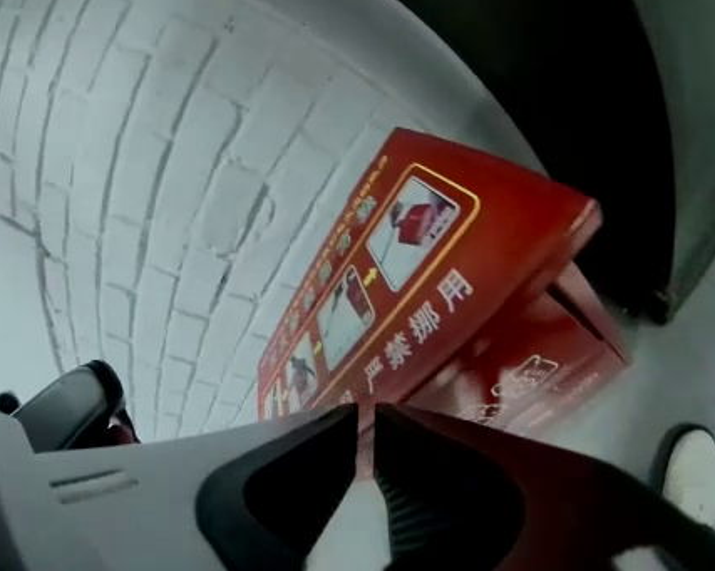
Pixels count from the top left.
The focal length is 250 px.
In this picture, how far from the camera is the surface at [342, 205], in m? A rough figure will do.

0.32 m

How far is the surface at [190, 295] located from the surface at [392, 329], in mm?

344 mm

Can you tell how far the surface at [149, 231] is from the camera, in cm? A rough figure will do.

28 cm

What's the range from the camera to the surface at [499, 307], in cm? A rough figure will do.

9 cm

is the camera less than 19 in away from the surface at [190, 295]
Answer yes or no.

yes

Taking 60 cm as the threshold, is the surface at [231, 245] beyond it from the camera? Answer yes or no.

no

